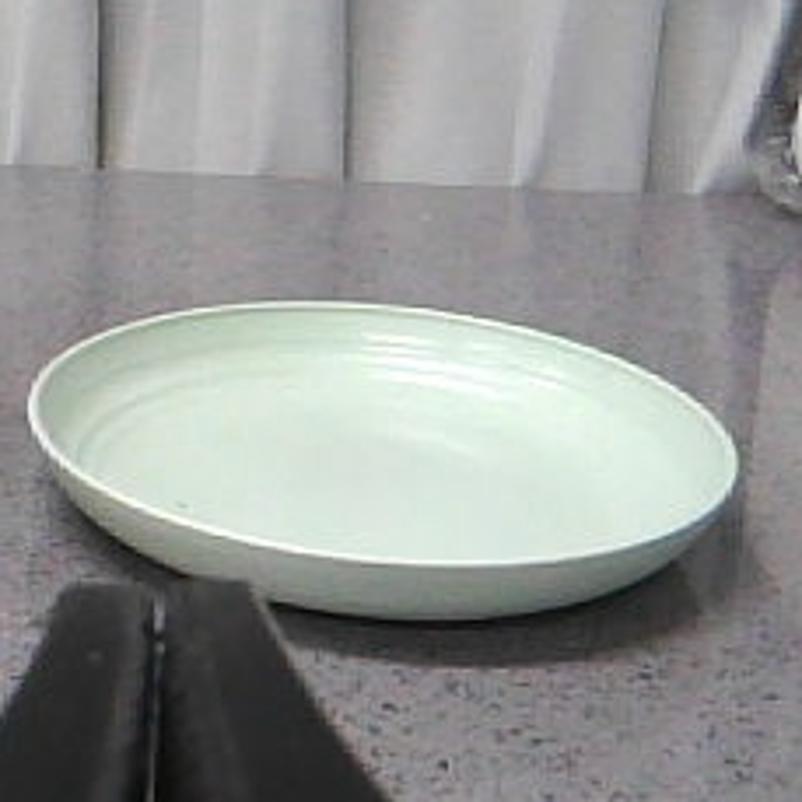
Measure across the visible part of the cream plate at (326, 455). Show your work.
Actual size ≈ 18.9 cm
Opposite edges: (33, 426), (727, 496)
Size in the image = √((727 − 33)² + (496 − 426)²) = 698 px
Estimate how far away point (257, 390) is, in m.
0.559
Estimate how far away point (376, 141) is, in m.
0.905
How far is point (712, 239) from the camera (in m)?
0.814
